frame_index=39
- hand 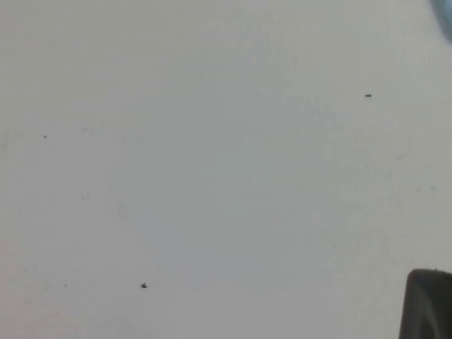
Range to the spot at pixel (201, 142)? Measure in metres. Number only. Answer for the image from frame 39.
0.38
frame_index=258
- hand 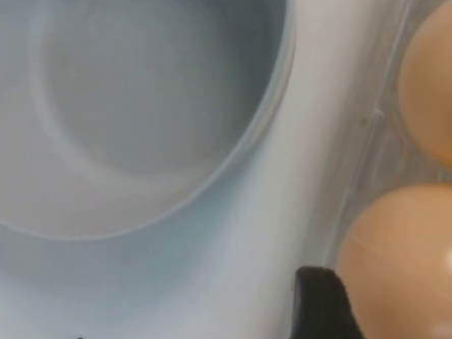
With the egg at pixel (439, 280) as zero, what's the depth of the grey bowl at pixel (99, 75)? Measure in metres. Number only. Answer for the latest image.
0.10
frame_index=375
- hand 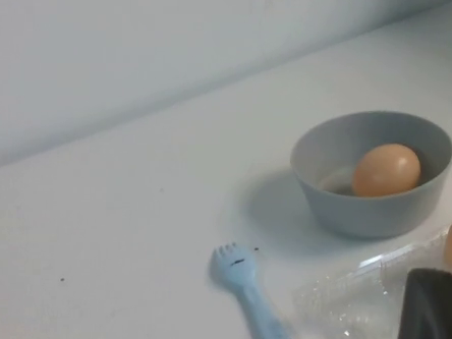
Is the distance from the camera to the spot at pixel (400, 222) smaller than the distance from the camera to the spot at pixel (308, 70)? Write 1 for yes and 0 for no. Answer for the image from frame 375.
1
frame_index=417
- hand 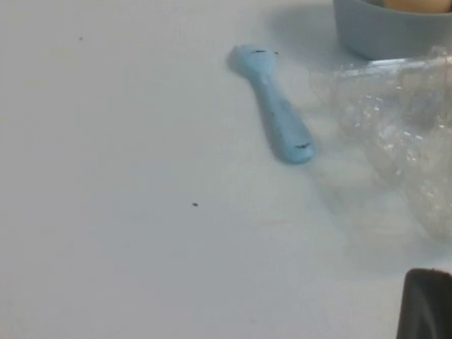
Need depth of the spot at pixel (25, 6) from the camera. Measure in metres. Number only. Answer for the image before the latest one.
0.63
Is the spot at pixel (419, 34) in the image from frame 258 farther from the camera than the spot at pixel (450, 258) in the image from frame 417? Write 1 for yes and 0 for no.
0
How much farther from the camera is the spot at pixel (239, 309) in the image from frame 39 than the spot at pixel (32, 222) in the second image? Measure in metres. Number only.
0.08
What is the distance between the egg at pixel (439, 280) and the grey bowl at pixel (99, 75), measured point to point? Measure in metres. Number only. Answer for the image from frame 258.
0.15
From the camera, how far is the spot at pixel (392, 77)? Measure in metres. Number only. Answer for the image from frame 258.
0.20
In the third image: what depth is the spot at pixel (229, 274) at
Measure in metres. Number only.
0.47
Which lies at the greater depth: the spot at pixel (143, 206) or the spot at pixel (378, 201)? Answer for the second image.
spot at pixel (143, 206)
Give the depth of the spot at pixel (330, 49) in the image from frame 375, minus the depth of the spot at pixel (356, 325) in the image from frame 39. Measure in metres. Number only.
0.53
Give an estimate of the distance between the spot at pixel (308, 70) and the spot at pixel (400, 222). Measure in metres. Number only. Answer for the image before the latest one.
0.34
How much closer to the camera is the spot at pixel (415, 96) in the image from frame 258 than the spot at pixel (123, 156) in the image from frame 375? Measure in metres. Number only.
0.53
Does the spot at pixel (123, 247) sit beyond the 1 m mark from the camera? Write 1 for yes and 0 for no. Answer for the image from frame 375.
0
